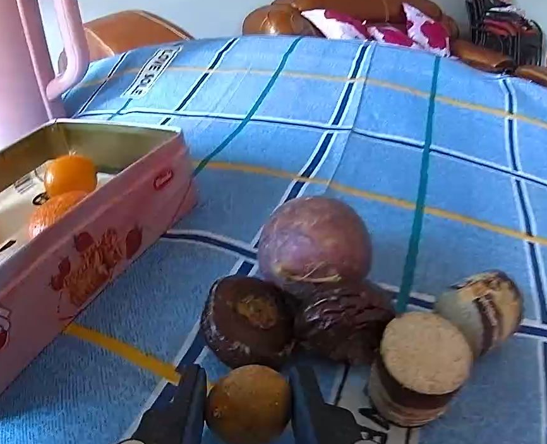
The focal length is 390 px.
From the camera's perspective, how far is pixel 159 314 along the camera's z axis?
0.165 meters

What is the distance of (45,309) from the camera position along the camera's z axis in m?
0.149

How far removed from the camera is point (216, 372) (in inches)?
5.54

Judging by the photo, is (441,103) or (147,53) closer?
(441,103)

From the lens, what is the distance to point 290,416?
104 millimetres

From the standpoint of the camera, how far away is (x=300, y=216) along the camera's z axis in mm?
154

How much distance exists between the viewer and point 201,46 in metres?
0.431

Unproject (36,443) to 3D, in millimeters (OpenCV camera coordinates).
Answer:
(-90, 81, 109)

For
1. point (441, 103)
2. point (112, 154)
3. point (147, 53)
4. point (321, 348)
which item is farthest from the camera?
point (147, 53)

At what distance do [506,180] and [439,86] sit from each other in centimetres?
12.4

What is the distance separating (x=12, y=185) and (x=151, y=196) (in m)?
0.152

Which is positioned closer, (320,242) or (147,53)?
(320,242)

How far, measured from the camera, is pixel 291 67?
378 millimetres

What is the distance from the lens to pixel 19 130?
0.359 metres

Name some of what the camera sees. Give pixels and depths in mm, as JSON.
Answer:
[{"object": "pink tin", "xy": [63, 295], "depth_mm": 158}]

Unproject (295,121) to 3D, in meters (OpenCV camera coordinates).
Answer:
(0.019, -0.086, 0.323)

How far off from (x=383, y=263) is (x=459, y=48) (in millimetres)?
3321

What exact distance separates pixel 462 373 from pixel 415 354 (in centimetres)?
1.8
